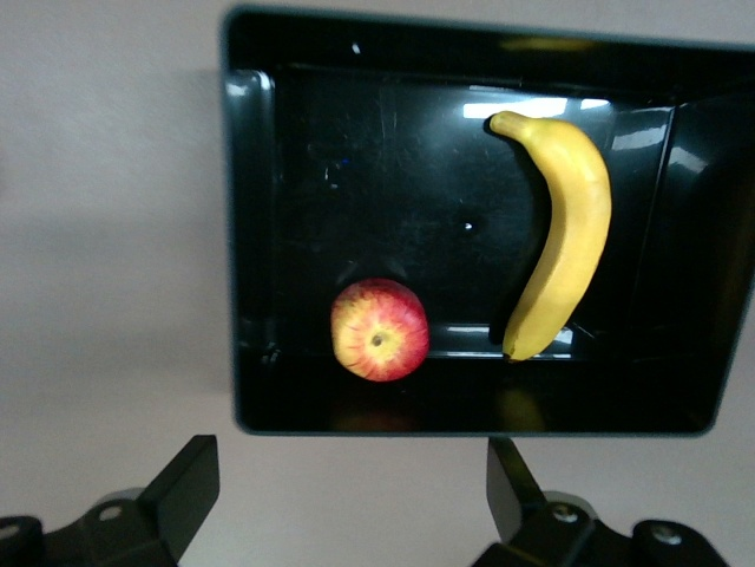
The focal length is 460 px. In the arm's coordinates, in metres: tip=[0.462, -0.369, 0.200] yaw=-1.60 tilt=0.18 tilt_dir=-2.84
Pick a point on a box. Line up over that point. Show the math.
Box: at (368, 168)
Where the gripper would land: (352, 325)
Offset right in the image ~ 0.015 m
Offset up in the image ~ 0.101 m
Image right, in the arm's axes = (cos(yaw), sin(yaw)) = (cos(-1.60), sin(-1.60)) = (-0.029, -1.000)
Image up, in the arm's axes = (-sin(yaw), cos(yaw)) = (1.000, -0.029)
Move = offset right * image right + offset up * image up = 0.015 * (-0.029, -1.000) + 0.101 * (1.000, -0.029) = (0.101, -0.018) m
Goal = tip + move = (0.462, -0.369) + (0.101, -0.018) = (0.563, -0.387) m
Distance to move = sqrt(0.101**2 + (-0.018)**2) = 0.103 m
Lined up to begin with (within 0.02 m)? 0.103 >= 0.02, so no
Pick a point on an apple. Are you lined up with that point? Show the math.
Apple: at (379, 321)
Where the gripper would land: (352, 325)
Offset right in the image ~ 0.018 m
Offset up in the image ~ 0.002 m
Image right, in the arm's axes = (cos(yaw), sin(yaw)) = (cos(-1.60), sin(-1.60)) = (-0.029, -1.000)
Image up, in the arm's axes = (-sin(yaw), cos(yaw)) = (1.000, -0.029)
Move = offset right * image right + offset up * image up = 0.018 * (-0.029, -1.000) + 0.002 * (1.000, -0.029) = (0.001, -0.018) m
Goal = tip + move = (0.462, -0.369) + (0.001, -0.018) = (0.463, -0.387) m
Distance to move = sqrt(0.001**2 + (-0.018)**2) = 0.018 m
Lined up (within 0.02 m)? 0.018 < 0.02, so yes
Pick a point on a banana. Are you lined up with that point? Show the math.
Banana: at (570, 162)
Where the gripper would land: (352, 325)
Offset right in the image ~ 0.152 m
Offset up in the image ~ 0.103 m
Image right, in the arm's axes = (cos(yaw), sin(yaw)) = (cos(-1.60), sin(-1.60)) = (-0.029, -1.000)
Image up, in the arm's axes = (-sin(yaw), cos(yaw)) = (1.000, -0.029)
Move = offset right * image right + offset up * image up = 0.152 * (-0.029, -1.000) + 0.103 * (1.000, -0.029) = (0.099, -0.155) m
Goal = tip + move = (0.462, -0.369) + (0.099, -0.155) = (0.561, -0.524) m
Distance to move = sqrt(0.099**2 + (-0.155)**2) = 0.184 m
Lined up (within 0.02 m)? 0.184 >= 0.02, so no
